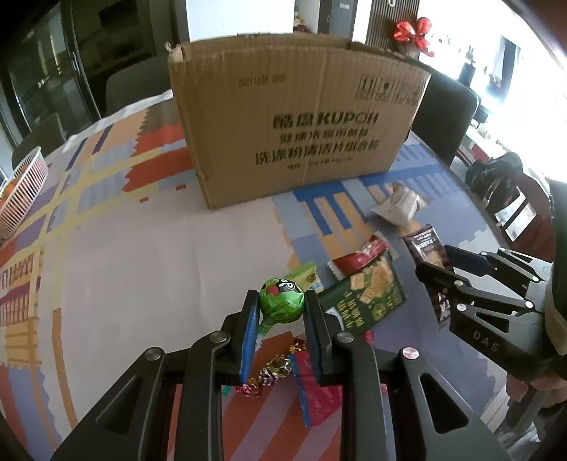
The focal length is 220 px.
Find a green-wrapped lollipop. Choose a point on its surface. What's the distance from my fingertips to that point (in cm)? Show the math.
Where the fingertips would meet: at (280, 297), depth ≈ 13.1 cm
Green-wrapped lollipop: at (282, 300), depth ≈ 10.6 cm
Forward = object depth - fingertip depth = 10.6 - 13.1 = -2.5 cm
Right of the fingertips ≈ 0.1 cm
Down from the fingertips ≈ -0.5 cm
Total distance = sqrt(forward^2 + right^2 + down^2) = sqrt((-2.5)^2 + 0.1^2 + (-0.5)^2) = 2.6 cm
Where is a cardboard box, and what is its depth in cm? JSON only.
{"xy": [282, 112], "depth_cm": 14.4}
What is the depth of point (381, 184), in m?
0.248
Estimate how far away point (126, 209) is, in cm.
22.0
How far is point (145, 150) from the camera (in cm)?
28.2
